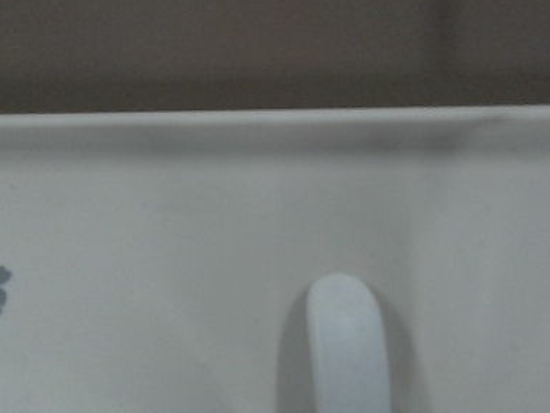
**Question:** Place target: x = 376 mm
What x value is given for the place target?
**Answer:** 376 mm

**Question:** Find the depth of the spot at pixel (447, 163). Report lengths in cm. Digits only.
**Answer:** 15.7

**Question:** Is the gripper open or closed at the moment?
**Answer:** It can't be told for sure, since no pair of gripper fingers is clearly visible.

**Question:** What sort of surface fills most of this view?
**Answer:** It's a smooth, pale grey or white surface with a raised rim, against a dark brownish background.

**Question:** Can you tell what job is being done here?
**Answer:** No clear task can be made out from this close view.

